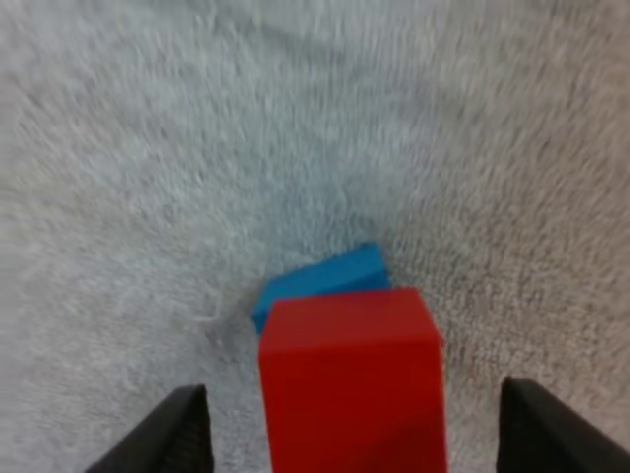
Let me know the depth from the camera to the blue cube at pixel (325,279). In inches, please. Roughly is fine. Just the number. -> 7
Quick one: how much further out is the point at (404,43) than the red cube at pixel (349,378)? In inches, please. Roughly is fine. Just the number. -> 2
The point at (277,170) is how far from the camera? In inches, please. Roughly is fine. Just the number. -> 7
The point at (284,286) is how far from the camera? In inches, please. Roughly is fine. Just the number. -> 7
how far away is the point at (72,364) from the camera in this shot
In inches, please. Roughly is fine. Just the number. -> 8
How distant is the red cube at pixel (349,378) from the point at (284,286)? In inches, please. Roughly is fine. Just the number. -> 3
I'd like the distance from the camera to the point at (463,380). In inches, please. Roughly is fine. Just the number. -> 8
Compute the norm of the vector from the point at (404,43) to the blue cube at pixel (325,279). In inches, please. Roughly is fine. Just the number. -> 3
